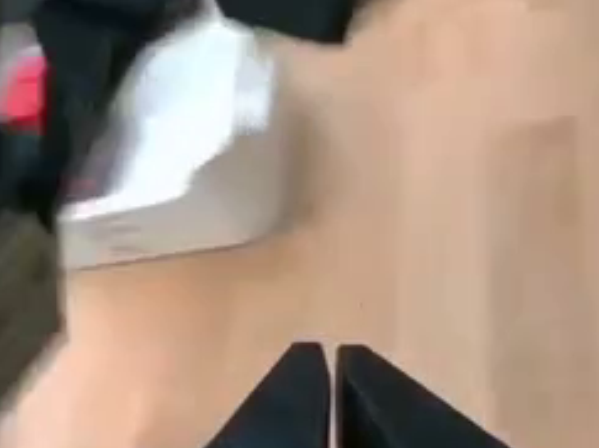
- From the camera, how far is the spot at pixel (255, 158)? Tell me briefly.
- About 17.5 inches.
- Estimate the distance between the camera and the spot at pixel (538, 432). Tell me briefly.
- 13.6 inches, roughly.
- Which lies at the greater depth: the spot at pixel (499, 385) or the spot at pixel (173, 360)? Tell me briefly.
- It's the spot at pixel (173, 360).
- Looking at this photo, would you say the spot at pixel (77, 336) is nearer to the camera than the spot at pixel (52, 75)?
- No
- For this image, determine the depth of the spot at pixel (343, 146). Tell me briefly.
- Depth: 19.2 inches.
